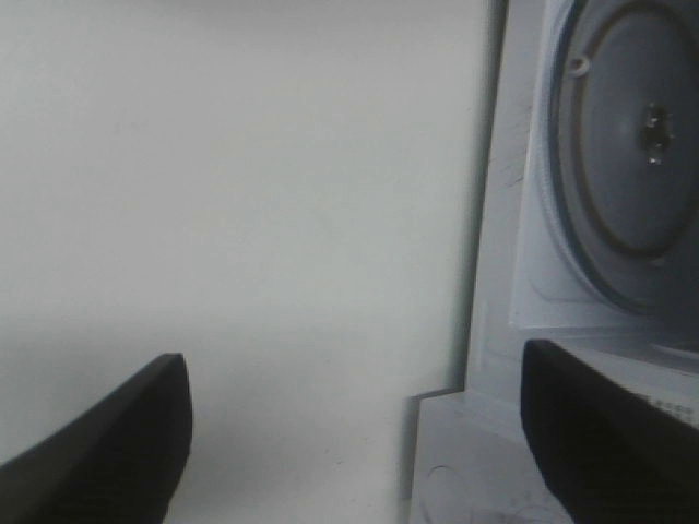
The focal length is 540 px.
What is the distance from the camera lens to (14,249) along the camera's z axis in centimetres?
21.7

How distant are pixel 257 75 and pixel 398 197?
0.337ft

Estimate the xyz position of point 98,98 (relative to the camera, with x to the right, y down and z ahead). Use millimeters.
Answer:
(-104, -60, 229)

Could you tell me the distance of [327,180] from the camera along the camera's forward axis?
288 millimetres

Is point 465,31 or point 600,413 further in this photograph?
point 465,31

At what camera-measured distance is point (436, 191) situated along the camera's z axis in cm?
32.8

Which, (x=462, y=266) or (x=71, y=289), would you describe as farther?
(x=462, y=266)

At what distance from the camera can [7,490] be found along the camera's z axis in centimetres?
6.9

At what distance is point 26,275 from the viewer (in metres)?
0.22

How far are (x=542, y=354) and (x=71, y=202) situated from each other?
0.20 m

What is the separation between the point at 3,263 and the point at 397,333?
199 mm

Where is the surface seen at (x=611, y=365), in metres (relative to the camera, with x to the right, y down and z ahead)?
(0.110, 0.052, 0.232)

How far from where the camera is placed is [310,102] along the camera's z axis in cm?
28.1

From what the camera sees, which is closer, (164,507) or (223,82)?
(164,507)

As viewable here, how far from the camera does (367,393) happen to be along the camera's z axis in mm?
312

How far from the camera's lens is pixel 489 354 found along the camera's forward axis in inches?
11.34

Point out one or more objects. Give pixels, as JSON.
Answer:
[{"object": "glass turntable", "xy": [632, 142]}]

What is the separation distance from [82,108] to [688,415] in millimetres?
263
